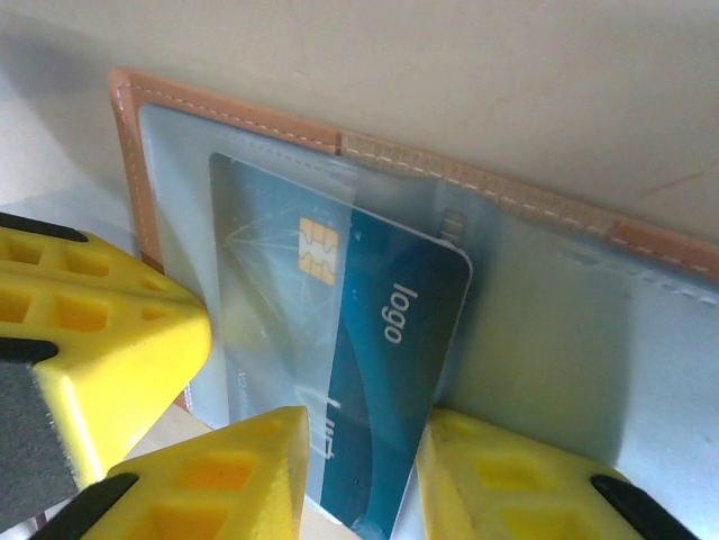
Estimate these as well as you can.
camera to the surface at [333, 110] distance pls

0.075 m

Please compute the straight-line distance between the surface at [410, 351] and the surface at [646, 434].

0.038 m

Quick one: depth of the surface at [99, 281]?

0.100 m

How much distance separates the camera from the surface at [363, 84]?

0.070 m

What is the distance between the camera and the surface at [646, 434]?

0.066 m

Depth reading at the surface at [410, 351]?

0.081 m

